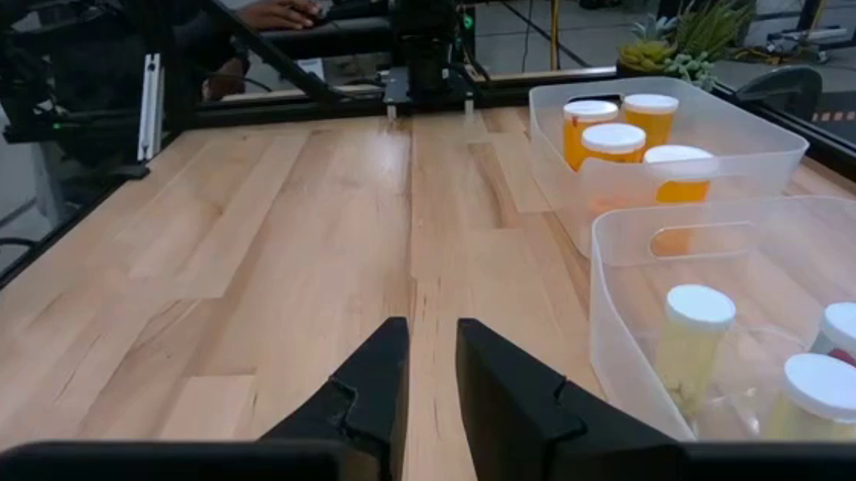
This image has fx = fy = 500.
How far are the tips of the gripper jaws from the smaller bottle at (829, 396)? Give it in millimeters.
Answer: 156 mm
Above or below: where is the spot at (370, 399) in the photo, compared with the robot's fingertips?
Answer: below
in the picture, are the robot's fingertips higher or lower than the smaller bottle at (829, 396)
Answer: higher
